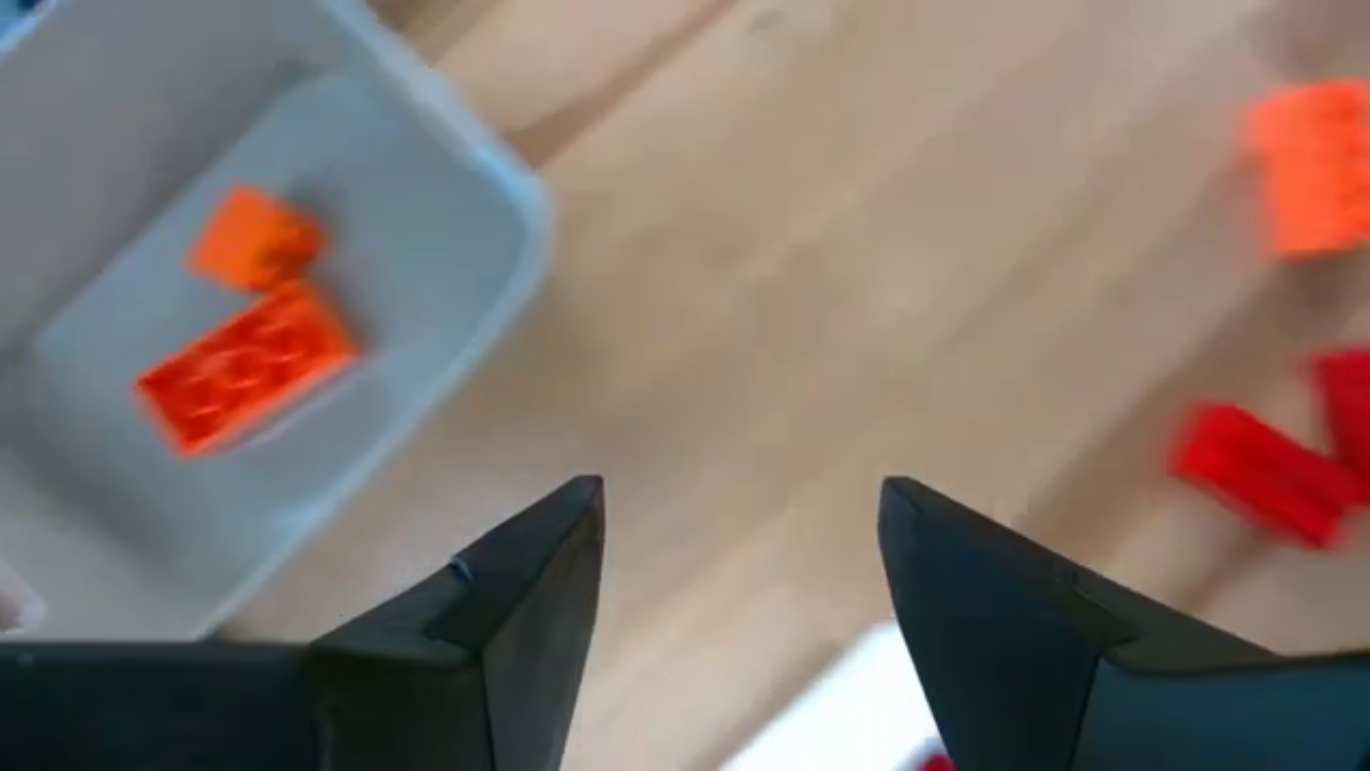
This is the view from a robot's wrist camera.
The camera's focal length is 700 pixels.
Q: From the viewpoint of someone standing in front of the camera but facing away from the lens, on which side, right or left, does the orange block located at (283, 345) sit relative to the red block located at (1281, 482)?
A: left
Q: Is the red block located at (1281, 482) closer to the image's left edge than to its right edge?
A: no
